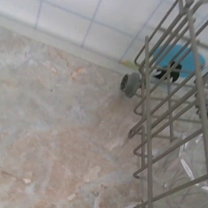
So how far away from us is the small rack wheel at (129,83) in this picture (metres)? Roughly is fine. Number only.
0.39

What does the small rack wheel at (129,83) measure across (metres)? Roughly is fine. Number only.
0.03

